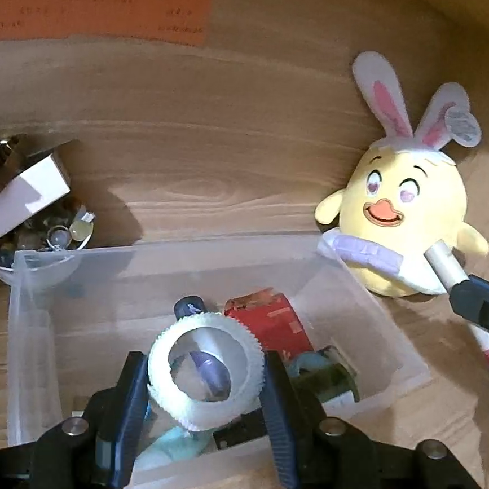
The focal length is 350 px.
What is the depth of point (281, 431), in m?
0.082
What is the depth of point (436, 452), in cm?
6.0
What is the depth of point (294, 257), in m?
0.312
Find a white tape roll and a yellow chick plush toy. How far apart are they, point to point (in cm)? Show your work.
White tape roll: at (244, 363), depth: about 11.3 cm
Yellow chick plush toy: at (401, 203), depth: about 30.8 cm
Gap across the image: about 21.3 cm
Depth gap = 30.8 - 11.3 = 19.5 cm
Total distance = sqrt(gap across the image^2 + depth gap^2) = sqrt(21.3^2 + 19.5^2) = 28.9 cm
